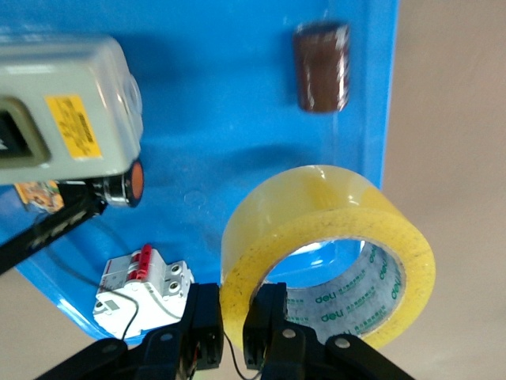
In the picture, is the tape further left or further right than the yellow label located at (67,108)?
right

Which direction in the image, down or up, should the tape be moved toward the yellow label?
up

